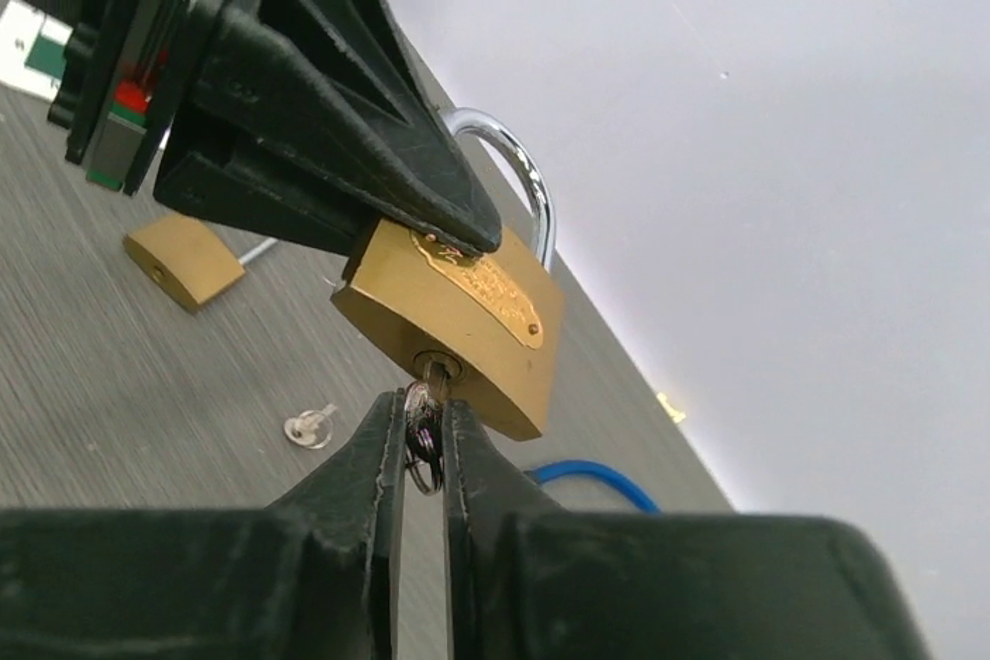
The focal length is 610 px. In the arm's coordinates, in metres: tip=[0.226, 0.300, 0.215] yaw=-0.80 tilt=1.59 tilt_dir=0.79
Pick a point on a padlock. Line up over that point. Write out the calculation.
Padlock: at (460, 310)
Going straight down, the gripper lands at: (177, 616)
Error right in the picture ≈ -0.002 m
Error up in the picture ≈ 0.018 m
Picture right, in the arm's axes = (cos(yaw), sin(yaw)) = (cos(-0.80), sin(-0.80)) = (0.697, -0.717)
Picture up, in the arm's axes = (-sin(yaw), cos(yaw)) = (0.717, 0.697)
Move = error right × picture right + error up × picture up = -0.002 × (0.697, -0.717) + 0.018 × (0.717, 0.697) = (0.012, 0.014) m
Target = tip + move = (0.226, 0.300) + (0.012, 0.014) = (0.238, 0.314) m
Distance to move = √(0.012² + 0.014²) = 0.018 m
Lined up before moving (within 0.02 m)? 0.018 < 0.02, so yes
